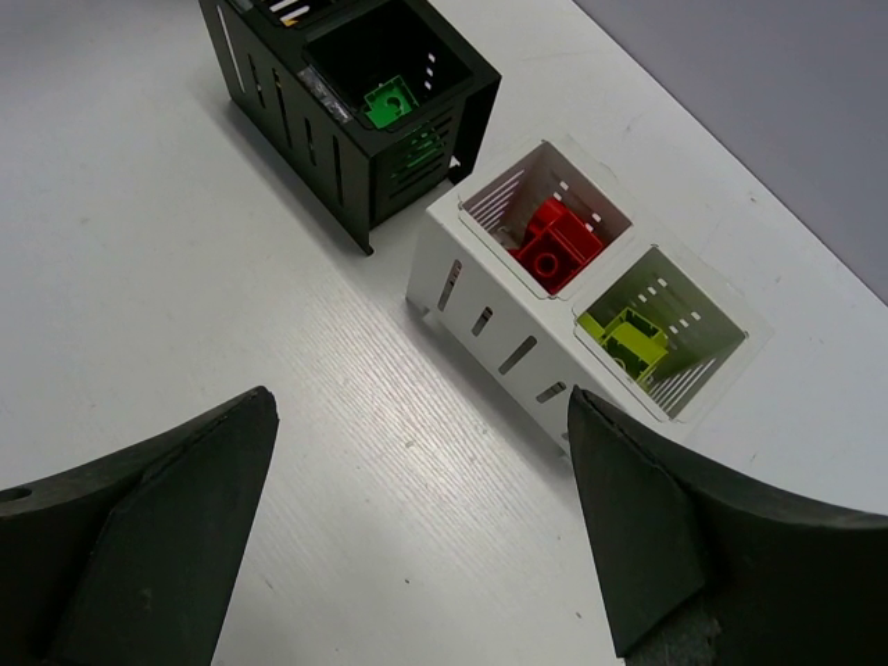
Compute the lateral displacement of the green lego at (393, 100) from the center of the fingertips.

3.4 cm to the left

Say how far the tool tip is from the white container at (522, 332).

17.5 cm

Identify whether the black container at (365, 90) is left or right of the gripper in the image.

left

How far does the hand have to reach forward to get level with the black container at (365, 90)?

32.2 cm

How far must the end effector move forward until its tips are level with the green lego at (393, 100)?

31.4 cm

